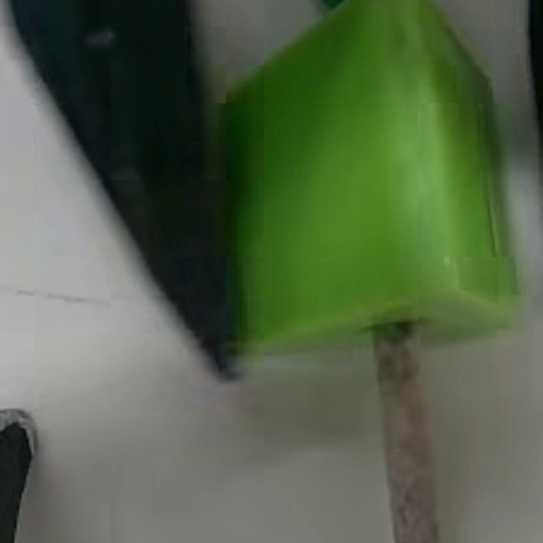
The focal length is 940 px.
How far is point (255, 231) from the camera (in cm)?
9.4
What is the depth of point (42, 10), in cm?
7.4
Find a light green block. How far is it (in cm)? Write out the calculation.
Pixel: (364, 142)
Edge pixels: (351, 0), (381, 323)
Size in the image = sqrt((381 - 351)^2 + (323 - 0)^2) = 324 px
True size: about 3.0 cm
Depth = focal length * true size / size in the image = 940 * 3.0 / 324 = 8.7 cm
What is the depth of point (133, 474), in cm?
10.5
